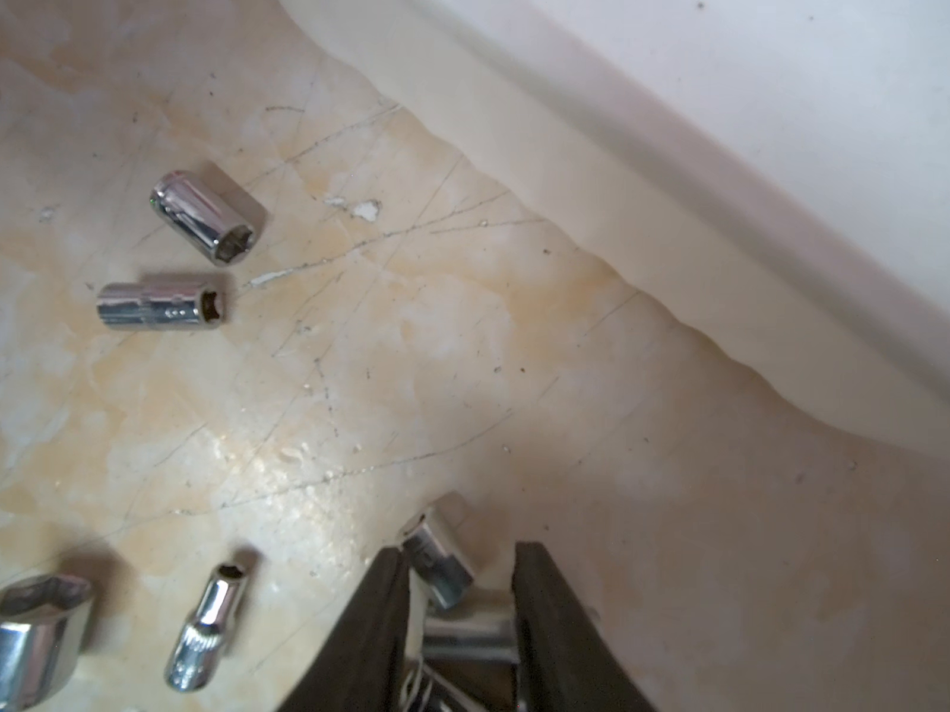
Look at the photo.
Seen from the wrist camera, the chrome sockets located at (204, 215) is offset from the fingertips by 6.5 cm to the left.
Depth-wise, along the approach, the chrome sockets located at (204, 215) lies in front of the fingers by 4.1 cm.
To be aimed dead at the chrome sockets located at (204, 215), I should move in my camera view up.
